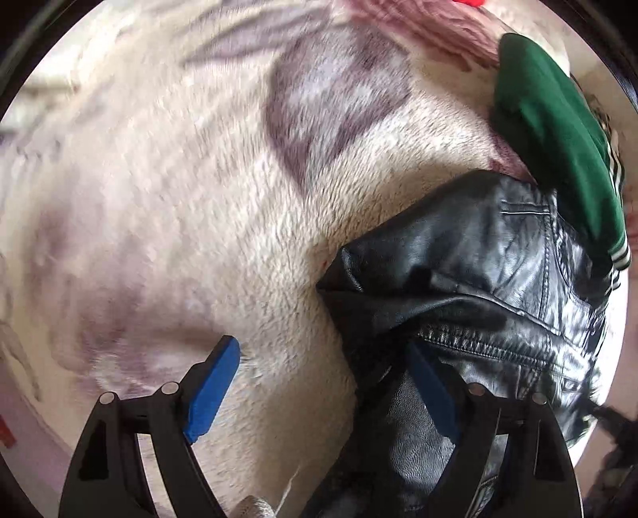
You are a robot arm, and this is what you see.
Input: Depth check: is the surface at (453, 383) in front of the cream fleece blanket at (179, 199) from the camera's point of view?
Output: Yes.
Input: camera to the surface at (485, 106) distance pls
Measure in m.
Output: About 0.165 m.
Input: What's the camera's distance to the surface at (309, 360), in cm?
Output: Roughly 12.4 cm from the viewpoint.
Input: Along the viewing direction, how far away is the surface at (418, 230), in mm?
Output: 115 mm.
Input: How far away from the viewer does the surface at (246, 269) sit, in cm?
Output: About 12.4 cm.
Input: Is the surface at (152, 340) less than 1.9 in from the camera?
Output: No.
